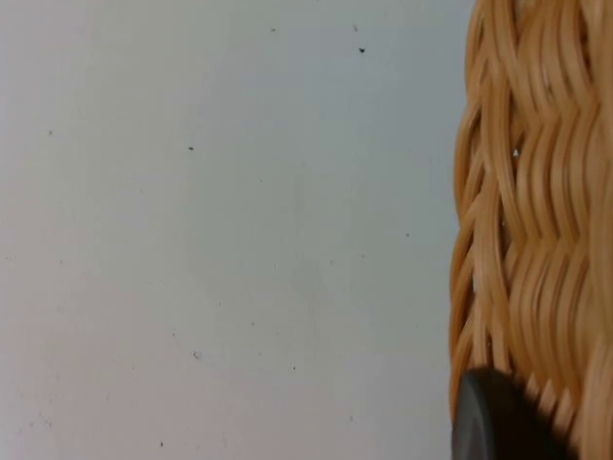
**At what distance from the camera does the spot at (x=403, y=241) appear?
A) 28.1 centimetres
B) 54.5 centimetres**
A

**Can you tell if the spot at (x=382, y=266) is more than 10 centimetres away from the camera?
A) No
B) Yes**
B

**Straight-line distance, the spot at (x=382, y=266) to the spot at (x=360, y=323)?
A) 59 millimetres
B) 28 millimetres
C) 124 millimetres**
B

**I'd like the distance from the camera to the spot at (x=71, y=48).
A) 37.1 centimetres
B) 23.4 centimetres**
B

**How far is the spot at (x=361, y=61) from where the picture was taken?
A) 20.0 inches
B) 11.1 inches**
B

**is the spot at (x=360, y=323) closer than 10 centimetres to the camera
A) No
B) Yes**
A

